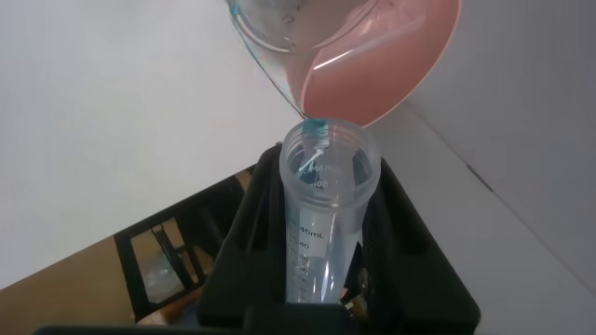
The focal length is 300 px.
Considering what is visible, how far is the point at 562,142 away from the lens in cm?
27.6

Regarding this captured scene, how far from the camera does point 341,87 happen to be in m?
0.306

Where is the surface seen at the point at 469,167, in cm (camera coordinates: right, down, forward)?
(23.0, -0.4, 39.7)

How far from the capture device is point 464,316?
0.063 m

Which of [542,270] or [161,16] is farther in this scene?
[542,270]

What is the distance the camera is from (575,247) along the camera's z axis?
316 mm

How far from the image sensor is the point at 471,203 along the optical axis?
0.398 m

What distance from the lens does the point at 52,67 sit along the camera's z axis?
187 millimetres

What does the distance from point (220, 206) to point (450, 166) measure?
627 mm

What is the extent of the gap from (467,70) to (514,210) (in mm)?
180

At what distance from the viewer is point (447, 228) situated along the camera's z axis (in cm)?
41.8

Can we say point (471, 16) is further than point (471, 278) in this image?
No

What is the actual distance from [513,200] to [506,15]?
209mm

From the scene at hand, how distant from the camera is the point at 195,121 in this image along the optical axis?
28.6cm

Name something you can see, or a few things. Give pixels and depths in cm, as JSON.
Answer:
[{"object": "tube", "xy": [321, 214], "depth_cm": 10.0}]

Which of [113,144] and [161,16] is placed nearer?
[161,16]

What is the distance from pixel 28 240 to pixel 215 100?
0.233 meters

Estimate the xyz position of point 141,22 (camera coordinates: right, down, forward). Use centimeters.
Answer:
(-10.0, -9.6, 19.3)
